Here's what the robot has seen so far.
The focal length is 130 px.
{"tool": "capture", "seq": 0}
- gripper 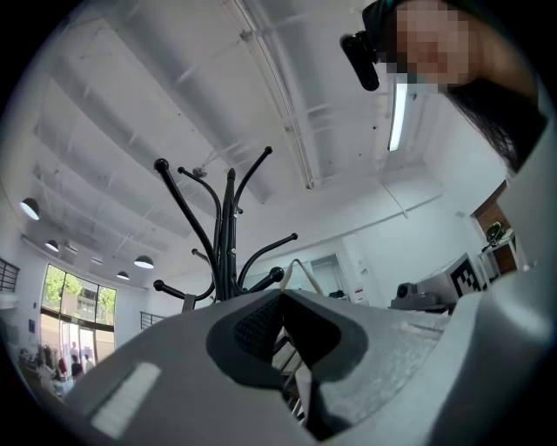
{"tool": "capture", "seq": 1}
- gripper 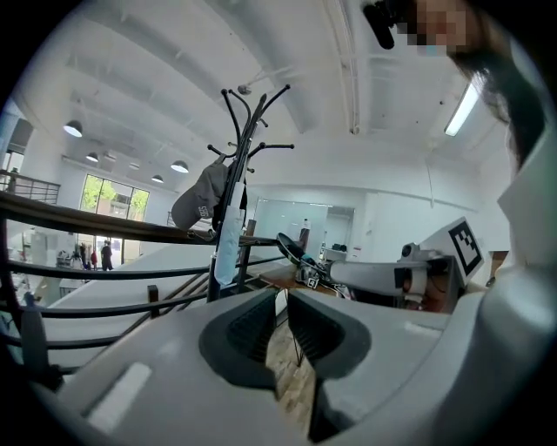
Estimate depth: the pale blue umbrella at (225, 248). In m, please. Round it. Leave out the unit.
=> 0.4
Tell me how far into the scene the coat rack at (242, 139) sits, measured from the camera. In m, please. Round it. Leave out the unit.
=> 0.5
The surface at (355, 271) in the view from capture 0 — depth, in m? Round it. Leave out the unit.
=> 3.0
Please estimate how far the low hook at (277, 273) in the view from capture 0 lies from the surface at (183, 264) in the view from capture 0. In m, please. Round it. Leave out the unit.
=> 4.4
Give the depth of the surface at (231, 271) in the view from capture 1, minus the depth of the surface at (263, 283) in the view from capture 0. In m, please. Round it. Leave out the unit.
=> 0.2
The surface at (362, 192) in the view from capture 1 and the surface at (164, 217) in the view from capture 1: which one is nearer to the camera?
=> surface at (362, 192) in the view from capture 1
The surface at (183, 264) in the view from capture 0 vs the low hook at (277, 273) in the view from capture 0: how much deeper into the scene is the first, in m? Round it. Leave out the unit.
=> 3.2
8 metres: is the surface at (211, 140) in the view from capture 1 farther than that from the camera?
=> nope
